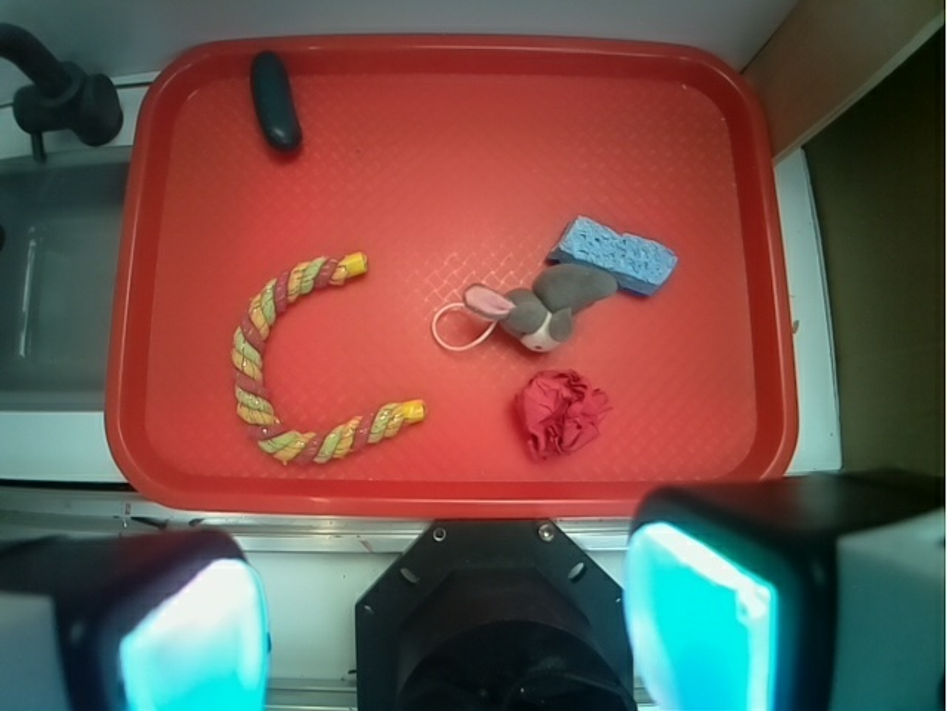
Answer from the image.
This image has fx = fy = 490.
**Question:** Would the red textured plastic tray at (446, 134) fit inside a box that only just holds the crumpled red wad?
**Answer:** no

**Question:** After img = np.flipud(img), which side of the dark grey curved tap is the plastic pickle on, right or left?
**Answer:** right

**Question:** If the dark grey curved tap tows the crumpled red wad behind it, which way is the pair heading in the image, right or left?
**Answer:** left

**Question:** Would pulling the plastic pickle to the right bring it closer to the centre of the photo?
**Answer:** yes

